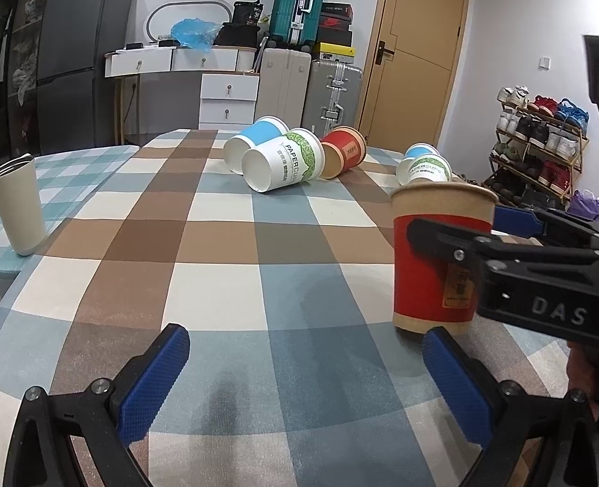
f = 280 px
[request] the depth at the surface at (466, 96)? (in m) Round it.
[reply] 2.3 m
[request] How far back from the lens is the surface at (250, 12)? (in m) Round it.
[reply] 1.4 m
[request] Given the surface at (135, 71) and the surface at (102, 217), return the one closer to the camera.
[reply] the surface at (102, 217)
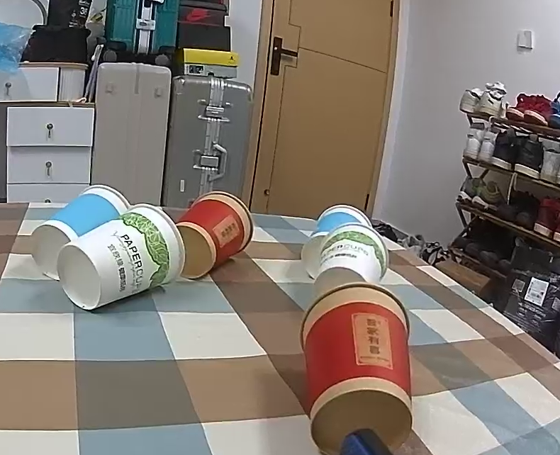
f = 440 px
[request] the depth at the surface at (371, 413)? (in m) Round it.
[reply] 0.2 m
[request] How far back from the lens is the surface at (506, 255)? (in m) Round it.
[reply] 2.1 m
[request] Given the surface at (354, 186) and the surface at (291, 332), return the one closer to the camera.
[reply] the surface at (291, 332)
